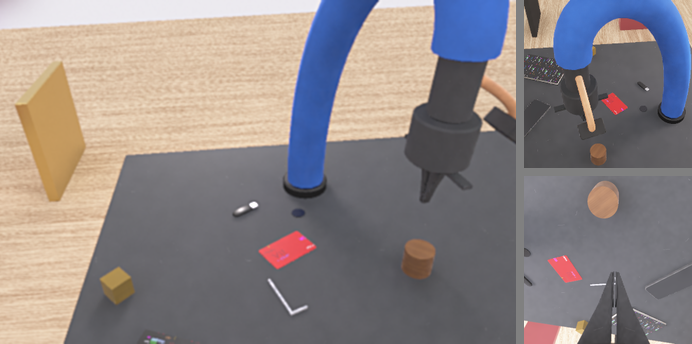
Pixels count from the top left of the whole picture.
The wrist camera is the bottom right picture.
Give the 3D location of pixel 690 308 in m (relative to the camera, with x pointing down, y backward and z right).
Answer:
(0.155, -0.420, 0.262)

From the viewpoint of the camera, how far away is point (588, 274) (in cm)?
36.1

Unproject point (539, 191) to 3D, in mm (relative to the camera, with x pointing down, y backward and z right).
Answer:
(-119, -240, -118)

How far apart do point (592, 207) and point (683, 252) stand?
21.9 cm

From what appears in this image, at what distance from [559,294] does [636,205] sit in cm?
34.3

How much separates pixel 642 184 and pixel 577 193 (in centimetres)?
11.0

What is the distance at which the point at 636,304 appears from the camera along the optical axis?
0.431 metres

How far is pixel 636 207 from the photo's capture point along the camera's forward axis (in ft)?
0.790

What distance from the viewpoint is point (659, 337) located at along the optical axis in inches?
22.51

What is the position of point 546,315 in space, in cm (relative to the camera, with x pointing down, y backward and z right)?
(21.1, -52.2, -23.0)

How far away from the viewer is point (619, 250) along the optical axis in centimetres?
30.4

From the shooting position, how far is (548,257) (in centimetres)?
33.6

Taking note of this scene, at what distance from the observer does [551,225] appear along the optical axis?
27.9 cm

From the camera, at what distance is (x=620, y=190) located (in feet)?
0.743

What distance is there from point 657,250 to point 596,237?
0.136 metres

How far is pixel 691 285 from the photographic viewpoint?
0.355 meters
